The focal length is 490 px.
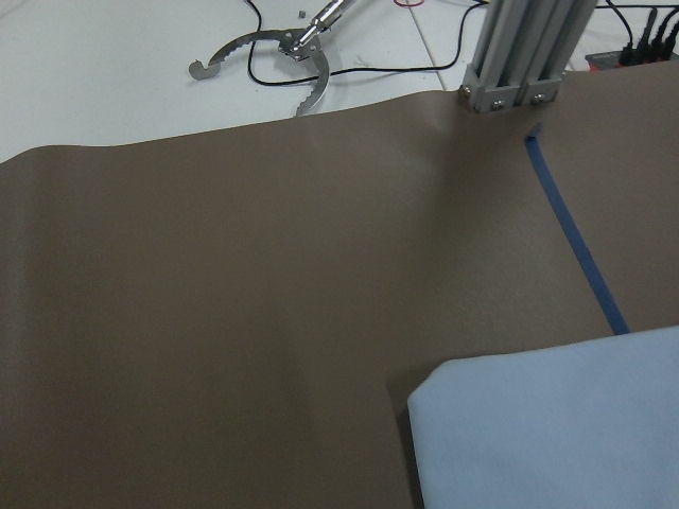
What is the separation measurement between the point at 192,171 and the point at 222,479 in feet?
0.69

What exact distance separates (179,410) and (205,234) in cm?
11.7

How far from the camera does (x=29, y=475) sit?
264mm

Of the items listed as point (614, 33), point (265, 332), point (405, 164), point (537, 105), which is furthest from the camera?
point (614, 33)

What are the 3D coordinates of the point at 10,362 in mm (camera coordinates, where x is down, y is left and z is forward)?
(63, 197, 294)

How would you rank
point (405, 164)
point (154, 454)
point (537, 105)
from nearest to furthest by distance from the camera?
point (154, 454) → point (405, 164) → point (537, 105)

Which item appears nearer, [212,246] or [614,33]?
[212,246]

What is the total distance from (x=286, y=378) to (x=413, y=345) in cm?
7.7

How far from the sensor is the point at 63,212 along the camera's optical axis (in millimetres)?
344

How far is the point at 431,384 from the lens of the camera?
0.909 feet

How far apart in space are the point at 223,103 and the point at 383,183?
268 millimetres

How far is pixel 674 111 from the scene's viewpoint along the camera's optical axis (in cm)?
38.4

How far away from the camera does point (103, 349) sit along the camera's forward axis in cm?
29.7

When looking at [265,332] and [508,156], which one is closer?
[265,332]

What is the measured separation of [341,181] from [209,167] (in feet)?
0.32

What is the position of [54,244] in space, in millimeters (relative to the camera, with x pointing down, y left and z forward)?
(-9, 192, 332)

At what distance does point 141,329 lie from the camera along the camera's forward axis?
303 mm

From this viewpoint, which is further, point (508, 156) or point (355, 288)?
point (508, 156)

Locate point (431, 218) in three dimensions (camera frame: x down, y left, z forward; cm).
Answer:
(-2.6, -6.3, 33.9)

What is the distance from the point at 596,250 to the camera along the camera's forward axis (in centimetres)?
32.5

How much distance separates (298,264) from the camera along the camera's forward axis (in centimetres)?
32.4

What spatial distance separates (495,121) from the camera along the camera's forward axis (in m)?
0.38

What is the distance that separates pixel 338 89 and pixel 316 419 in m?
0.39
